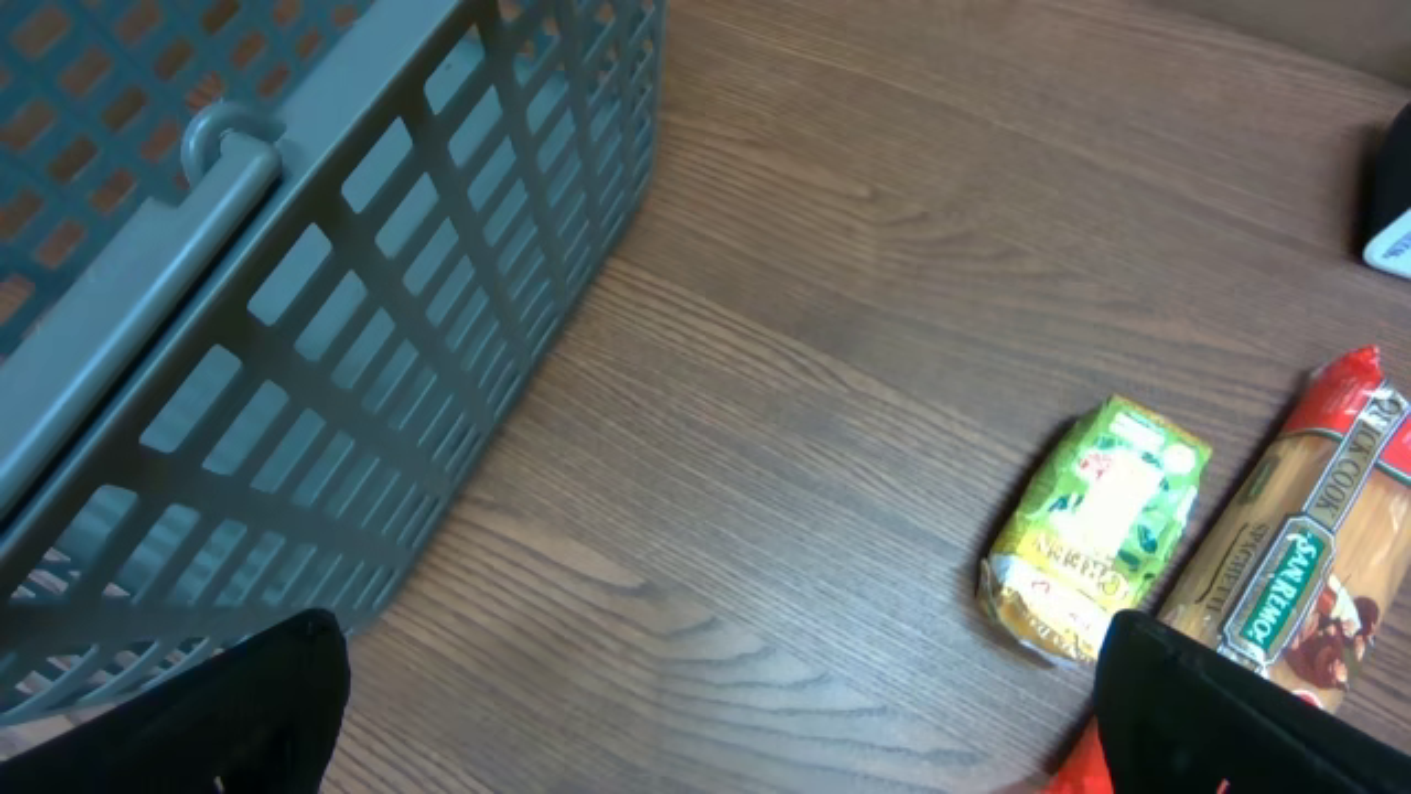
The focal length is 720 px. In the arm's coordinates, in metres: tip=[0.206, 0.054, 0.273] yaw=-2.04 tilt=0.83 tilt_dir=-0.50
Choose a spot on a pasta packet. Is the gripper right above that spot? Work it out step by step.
Pasta packet: at (1081, 554)
Where the gripper would land: (688, 672)
Gap right in the image ~ 0.189 m
Gap up in the image ~ 0.054 m
Image right, in the arm's axes = (cos(yaw), sin(yaw)) = (cos(-2.04), sin(-2.04)) = (-0.452, -0.892)
Image up, in the arm's axes = (-sin(yaw), cos(yaw)) = (0.892, -0.452)
Move = gap right * image right + gap up * image up = 0.189 * (-0.452, -0.892) + 0.054 * (0.892, -0.452) = (-0.037, -0.193) m
Target = tip + move = (0.206, 0.054) + (-0.037, -0.193) = (0.169, -0.139) m
Distance to move = sqrt((-0.037)**2 + (-0.193)**2) = 0.197 m
Lined up (within 0.02 m)? 0.197 >= 0.02, so no
